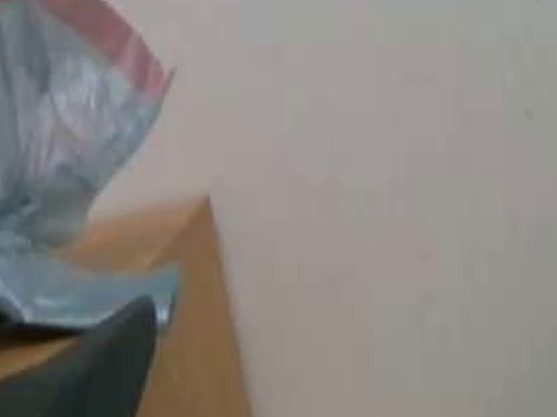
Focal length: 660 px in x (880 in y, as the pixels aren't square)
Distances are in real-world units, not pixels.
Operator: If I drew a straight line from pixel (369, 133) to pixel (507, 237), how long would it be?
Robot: 175 millimetres.
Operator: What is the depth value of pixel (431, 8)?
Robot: 669 millimetres.
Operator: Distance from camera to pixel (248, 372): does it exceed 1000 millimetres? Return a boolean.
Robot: False
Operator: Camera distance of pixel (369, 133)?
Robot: 701 millimetres.
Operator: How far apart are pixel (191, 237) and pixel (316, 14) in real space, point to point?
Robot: 212 millimetres.
